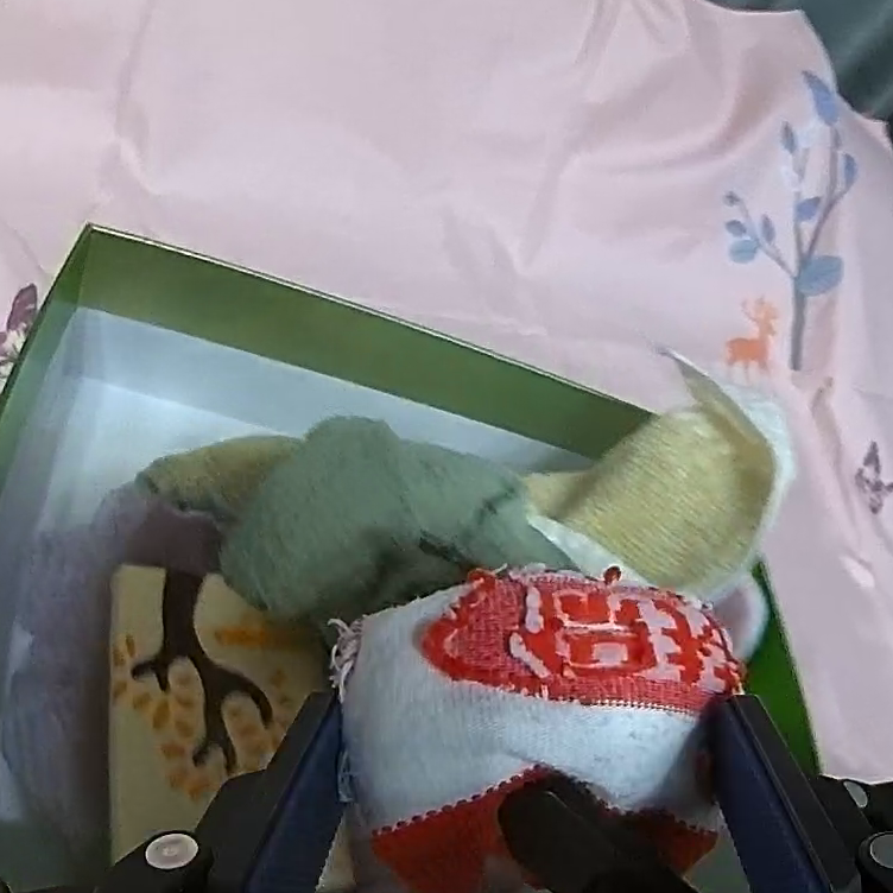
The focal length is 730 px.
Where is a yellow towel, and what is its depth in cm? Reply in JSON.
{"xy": [662, 480], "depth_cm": 21.8}
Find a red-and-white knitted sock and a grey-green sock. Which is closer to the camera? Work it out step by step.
Red-and-white knitted sock: pixel (577, 692), depth ≈ 10.3 cm
Grey-green sock: pixel (366, 525), depth ≈ 15.2 cm
Depths: 10.3 < 15.2
Closer: red-and-white knitted sock
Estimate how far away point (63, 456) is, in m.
0.208
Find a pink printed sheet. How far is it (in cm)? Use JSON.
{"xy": [304, 100], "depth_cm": 31.4}
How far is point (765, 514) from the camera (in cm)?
20.3
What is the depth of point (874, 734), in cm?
40.2
